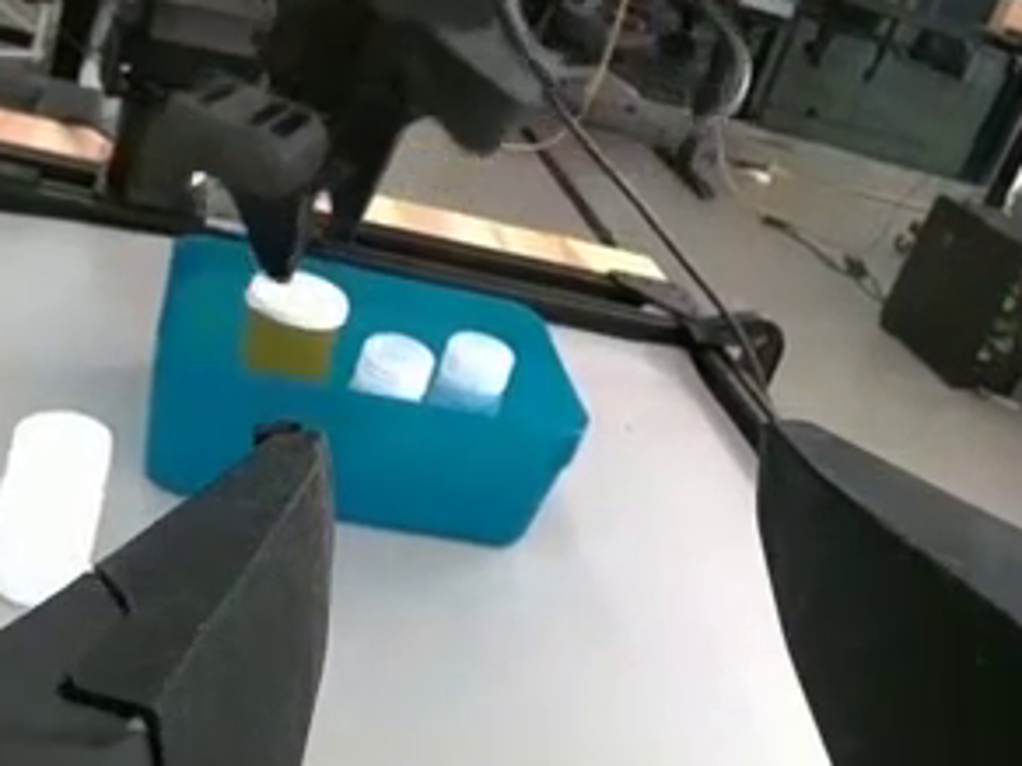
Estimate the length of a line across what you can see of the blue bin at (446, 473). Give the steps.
Real span ≈ 18.9 cm
Opposite edges: (158, 358), (586, 429)
Apparent span = √((586 − 158)² + (429 − 358)²) = 434 px
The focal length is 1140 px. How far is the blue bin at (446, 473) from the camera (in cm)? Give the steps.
Distance = focal length × real span ÷ apparent span = 1140 × 18.9 ÷ 434 = 49.6 cm
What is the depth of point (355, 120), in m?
0.44
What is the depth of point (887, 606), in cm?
8.3
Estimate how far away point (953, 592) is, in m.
0.07
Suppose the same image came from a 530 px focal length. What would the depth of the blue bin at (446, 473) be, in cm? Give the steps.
Distance = focal length × real span ÷ apparent span = 530 × 18.9 ÷ 434 = 23.1 cm
